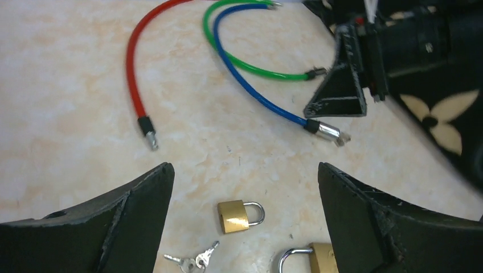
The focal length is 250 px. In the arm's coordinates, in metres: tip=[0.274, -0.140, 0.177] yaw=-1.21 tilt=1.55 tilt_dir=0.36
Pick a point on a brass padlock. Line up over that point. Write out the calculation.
Brass padlock: pixel (232, 211)
Going straight down, the gripper lands at: (195, 243)
Offset right in the image ~ 0.037 m
Offset up in the image ~ 0.036 m
Image right, in the arm's axes = (cos(yaw), sin(yaw)) = (cos(-1.21), sin(-1.21)) = (0.353, -0.936)
Image up, in the arm's axes = (-sin(yaw), cos(yaw)) = (0.936, 0.353)
Move = offset right * image right + offset up * image up = 0.037 * (0.353, -0.936) + 0.036 * (0.936, 0.353) = (0.047, -0.022) m
New position = tip + move = (0.274, -0.140) + (0.047, -0.022) = (0.321, -0.162) m
Length of the move = sqrt(0.047**2 + (-0.022)**2) = 0.052 m
Lined up already (within 0.02 m)? 0.052 >= 0.02, so no
